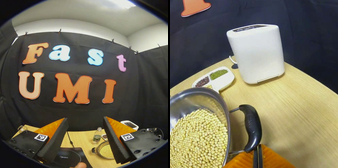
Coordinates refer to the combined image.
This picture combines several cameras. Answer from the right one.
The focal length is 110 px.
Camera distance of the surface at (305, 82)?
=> 270 millimetres.
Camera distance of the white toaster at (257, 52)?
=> 241 millimetres.
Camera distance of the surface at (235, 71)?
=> 393 millimetres.
